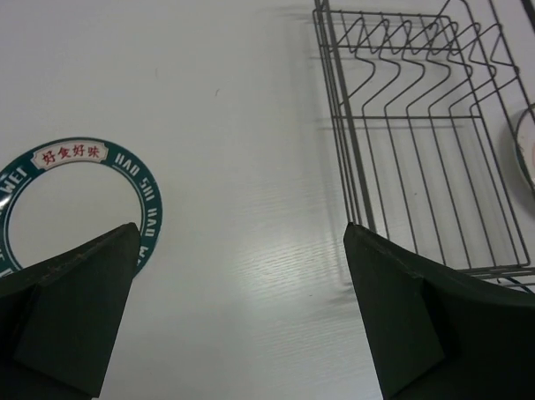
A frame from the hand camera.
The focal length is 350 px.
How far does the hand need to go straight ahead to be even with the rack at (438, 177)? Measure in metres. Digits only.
0.208

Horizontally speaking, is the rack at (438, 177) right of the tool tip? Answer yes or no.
yes

